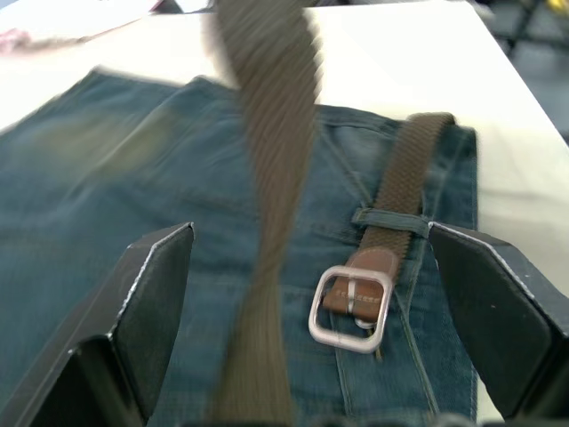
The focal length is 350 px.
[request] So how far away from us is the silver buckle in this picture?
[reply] 18.5 cm
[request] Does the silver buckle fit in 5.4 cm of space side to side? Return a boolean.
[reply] true
